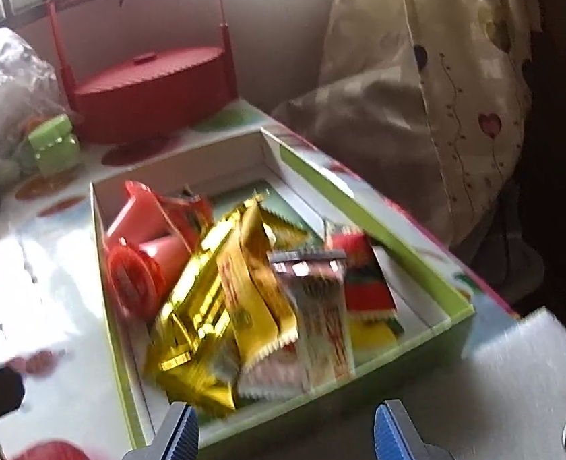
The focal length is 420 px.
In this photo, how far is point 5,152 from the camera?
43.7cm

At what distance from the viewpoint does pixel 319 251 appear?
0.184m

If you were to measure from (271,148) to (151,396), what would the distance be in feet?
0.708

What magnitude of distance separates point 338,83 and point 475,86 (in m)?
0.227

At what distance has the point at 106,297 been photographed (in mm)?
200

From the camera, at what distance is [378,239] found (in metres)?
0.219

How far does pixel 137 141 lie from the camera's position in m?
0.478

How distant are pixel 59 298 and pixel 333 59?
640mm

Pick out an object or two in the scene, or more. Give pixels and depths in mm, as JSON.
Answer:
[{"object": "snacks", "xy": [244, 290], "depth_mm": 175}, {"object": "green box", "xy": [332, 418], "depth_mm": 149}]

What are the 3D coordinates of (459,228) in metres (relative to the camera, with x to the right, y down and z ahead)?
(0.261, -0.008, 0.575)

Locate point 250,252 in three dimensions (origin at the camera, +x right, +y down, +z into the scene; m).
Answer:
(-0.014, 0.010, 0.183)

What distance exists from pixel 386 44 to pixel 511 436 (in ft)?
2.316

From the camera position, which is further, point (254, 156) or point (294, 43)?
point (294, 43)

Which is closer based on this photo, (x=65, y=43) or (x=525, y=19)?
(x=525, y=19)

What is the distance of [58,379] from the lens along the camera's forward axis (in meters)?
0.194

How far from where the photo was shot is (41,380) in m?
0.194

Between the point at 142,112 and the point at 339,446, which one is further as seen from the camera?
the point at 142,112

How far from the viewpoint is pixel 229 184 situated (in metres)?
0.337
